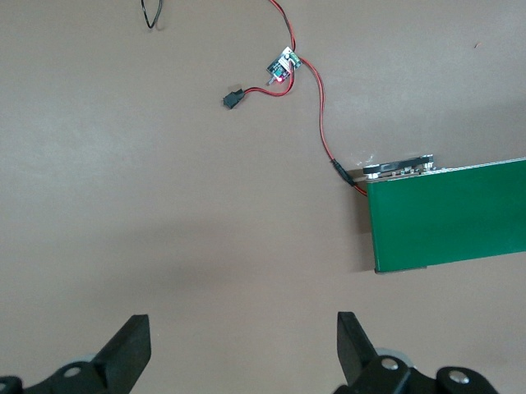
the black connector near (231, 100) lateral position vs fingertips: 4.9 centimeters to the left.
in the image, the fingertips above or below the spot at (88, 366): Above.
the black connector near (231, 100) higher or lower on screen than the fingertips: Higher.
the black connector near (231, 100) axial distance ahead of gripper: 39.5 centimeters.
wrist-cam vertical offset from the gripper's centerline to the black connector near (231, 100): 19.9 centimeters up.
